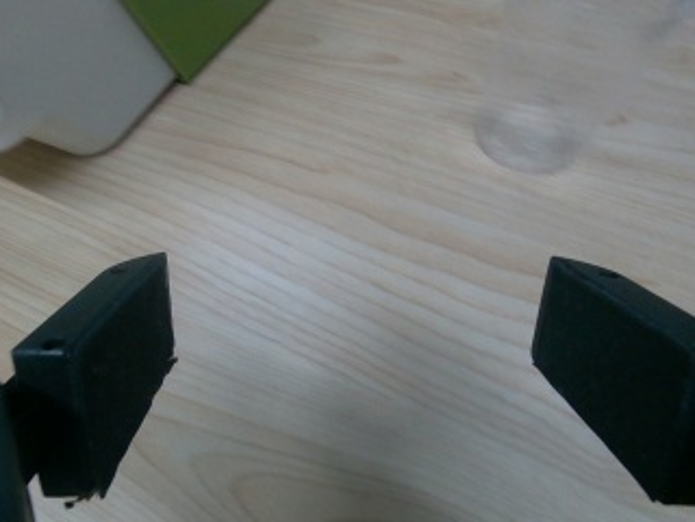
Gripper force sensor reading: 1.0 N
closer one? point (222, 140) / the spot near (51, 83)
spot near (51, 83)
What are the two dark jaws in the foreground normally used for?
They are normally used for grasping and holding objects.
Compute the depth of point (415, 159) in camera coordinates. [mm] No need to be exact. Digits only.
221
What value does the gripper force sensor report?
The gripper force sensor reports a value of 1.0 N.
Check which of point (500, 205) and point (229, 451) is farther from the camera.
point (500, 205)
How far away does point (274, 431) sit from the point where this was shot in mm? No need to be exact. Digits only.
150
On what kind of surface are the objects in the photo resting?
The objects are resting on a light-coloured surface with a wood-grain pattern.
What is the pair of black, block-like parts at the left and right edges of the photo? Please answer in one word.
Gripper
